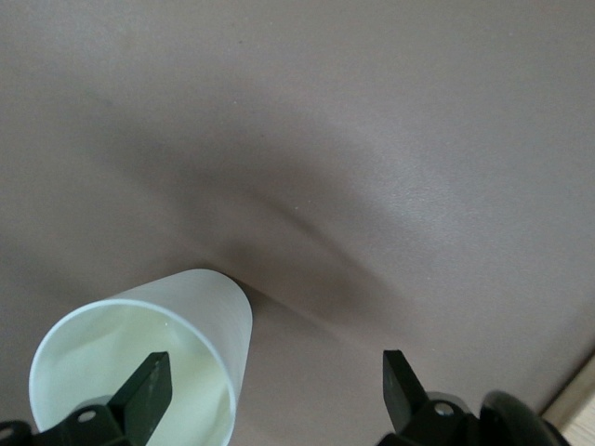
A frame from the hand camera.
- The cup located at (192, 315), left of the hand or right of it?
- The cup located at (192, 315) lies to the gripper's left.
